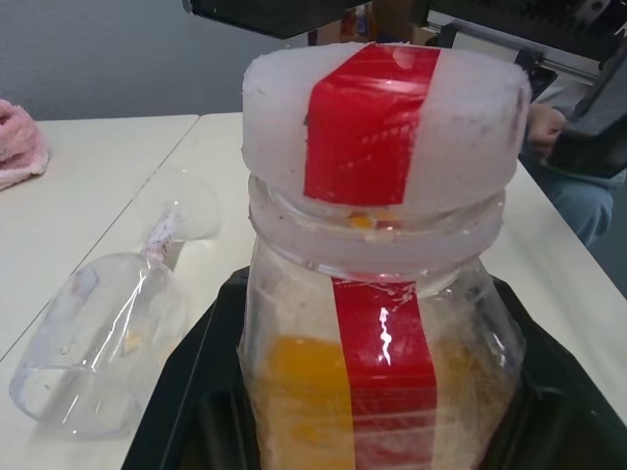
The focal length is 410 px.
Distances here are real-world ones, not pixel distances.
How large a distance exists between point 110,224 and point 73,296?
0.588 feet

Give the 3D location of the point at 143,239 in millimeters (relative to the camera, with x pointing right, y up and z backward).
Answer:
(-143, -4, -344)

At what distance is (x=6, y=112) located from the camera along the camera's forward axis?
427mm

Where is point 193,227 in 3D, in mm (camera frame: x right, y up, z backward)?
(-102, 6, -350)

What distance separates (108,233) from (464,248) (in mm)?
358

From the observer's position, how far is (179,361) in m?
0.064

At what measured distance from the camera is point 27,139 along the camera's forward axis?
45.0 centimetres

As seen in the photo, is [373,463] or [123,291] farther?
[123,291]

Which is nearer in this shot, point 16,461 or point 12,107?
point 16,461

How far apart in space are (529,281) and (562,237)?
0.071 meters

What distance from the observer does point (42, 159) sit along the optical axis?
0.474m

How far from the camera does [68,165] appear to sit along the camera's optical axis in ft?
1.591

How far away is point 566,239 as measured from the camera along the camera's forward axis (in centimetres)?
32.2

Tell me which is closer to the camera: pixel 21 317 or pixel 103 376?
pixel 103 376

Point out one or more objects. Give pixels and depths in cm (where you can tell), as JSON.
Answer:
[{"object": "wine glass", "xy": [102, 339]}, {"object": "bottle", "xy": [385, 378]}, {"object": "seated person", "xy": [586, 207], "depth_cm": 82.0}]

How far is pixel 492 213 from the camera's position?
0.200ft

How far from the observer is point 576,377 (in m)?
0.060

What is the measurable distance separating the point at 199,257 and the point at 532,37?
0.266 metres
